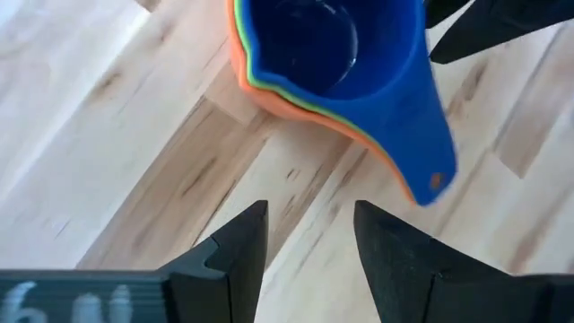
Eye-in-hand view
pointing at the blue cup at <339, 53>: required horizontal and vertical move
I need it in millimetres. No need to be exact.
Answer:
right: 19 millimeters, up: 58 millimeters
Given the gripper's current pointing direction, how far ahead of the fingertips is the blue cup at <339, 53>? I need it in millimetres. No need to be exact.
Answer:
approximately 82 millimeters
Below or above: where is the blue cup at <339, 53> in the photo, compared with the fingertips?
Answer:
above
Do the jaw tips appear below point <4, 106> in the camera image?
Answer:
yes
